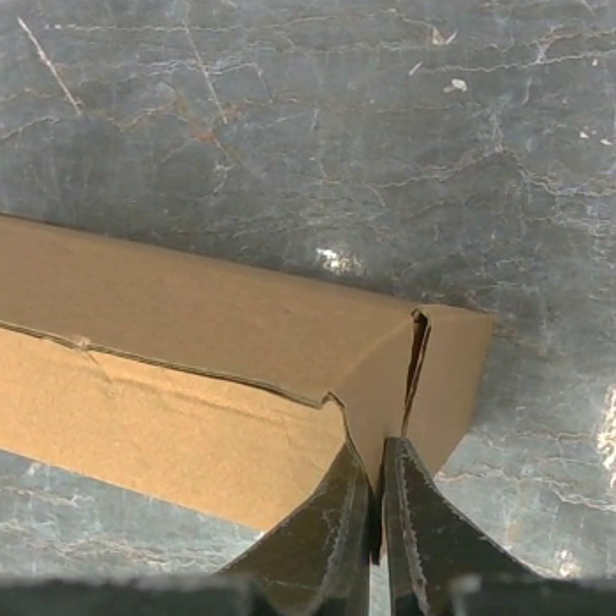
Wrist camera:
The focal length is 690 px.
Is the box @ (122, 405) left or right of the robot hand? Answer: Left.
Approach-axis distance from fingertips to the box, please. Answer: 2.4 cm.
